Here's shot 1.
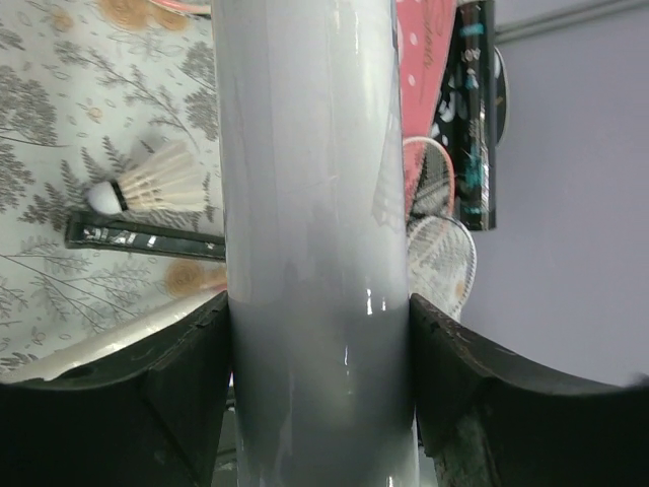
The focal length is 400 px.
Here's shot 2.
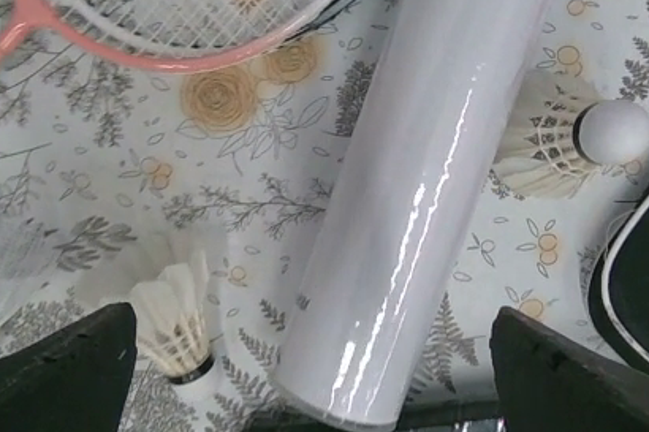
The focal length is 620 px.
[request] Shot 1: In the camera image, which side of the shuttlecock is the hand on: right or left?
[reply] Right
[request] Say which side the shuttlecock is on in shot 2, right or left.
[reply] Right
